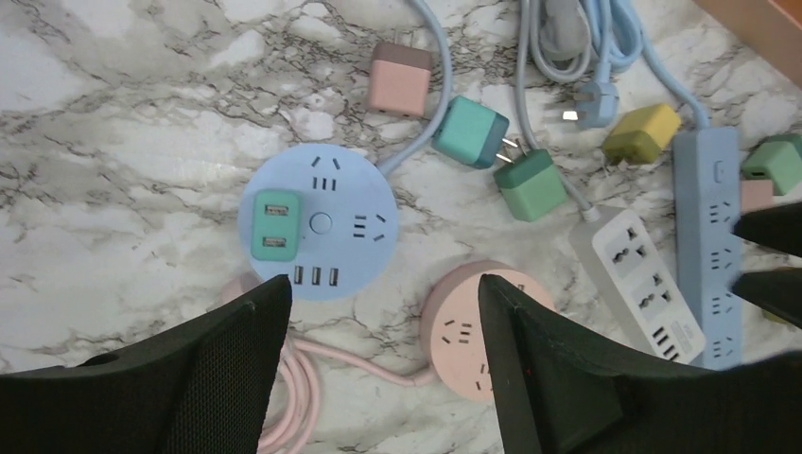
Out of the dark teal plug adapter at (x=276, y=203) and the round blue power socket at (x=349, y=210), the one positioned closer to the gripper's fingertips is the dark teal plug adapter.
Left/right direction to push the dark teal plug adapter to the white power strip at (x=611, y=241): right.
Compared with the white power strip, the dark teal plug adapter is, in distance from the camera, closer.
